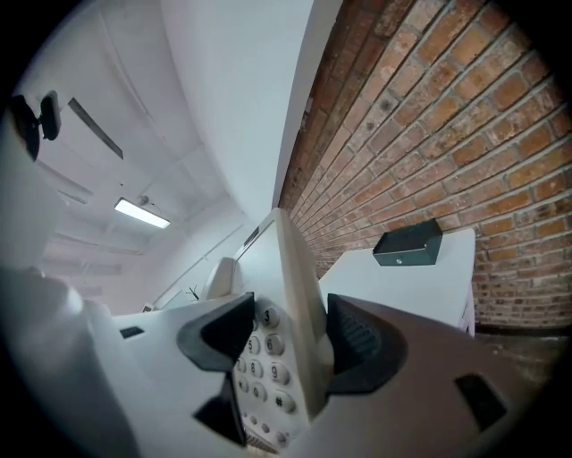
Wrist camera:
Relative to the camera, the box at [409, 244] sits at a depth of 0.36 metres.
Of point [184, 243] and point [205, 175], the lower depth value goes to point [205, 175].
From where the picture was taken, point [196, 253] is about 2.89 metres away.
The distance from the camera to point [178, 269] is 2.71 metres.
Relative to the camera, point [183, 246] sits at a depth of 2.85 metres.
In the real scene, the box at [409, 244] and point [298, 191] are separated by 0.77 metres, point to point.
From where the picture was taken, point [298, 191] is about 0.98 metres away.
